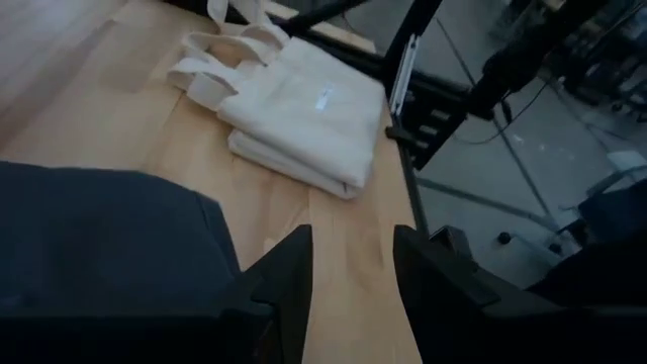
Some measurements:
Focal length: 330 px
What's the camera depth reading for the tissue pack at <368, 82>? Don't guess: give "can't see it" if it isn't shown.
can't see it
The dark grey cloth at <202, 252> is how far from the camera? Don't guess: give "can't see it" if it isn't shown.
17.6 cm
